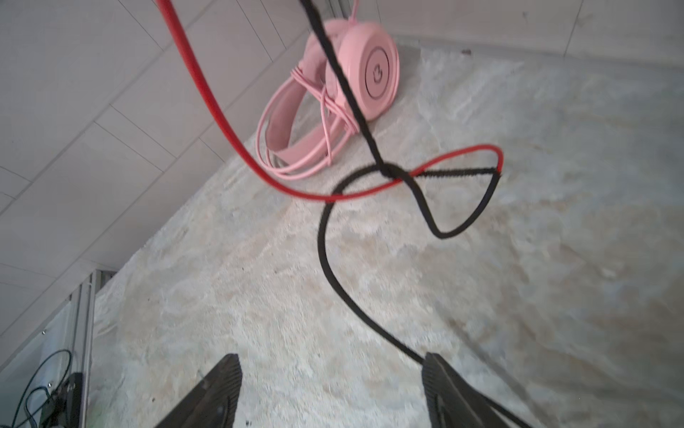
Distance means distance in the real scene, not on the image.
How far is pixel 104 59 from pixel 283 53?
297mm

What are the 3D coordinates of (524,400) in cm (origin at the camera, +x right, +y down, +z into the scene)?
(13.2, 10.6, 16.1)

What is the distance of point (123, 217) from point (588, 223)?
2.287ft

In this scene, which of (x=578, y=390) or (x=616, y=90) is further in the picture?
(x=616, y=90)

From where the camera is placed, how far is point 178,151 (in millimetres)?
487

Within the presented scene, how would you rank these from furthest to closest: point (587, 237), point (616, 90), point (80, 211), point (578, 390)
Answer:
1. point (80, 211)
2. point (616, 90)
3. point (587, 237)
4. point (578, 390)

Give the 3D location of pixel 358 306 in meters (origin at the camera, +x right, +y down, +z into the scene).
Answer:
(0.028, 0.070, 0.236)

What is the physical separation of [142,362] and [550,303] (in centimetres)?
46.9

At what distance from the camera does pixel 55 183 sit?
1.354 ft

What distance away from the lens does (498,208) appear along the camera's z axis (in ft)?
0.726

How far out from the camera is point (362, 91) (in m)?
0.288

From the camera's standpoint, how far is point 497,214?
21.9 cm

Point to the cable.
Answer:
(327, 267)

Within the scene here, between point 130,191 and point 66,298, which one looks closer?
point 130,191

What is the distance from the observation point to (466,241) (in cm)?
22.0

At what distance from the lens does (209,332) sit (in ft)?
1.005

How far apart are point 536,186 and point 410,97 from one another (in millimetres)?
196

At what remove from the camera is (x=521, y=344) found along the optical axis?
174 millimetres
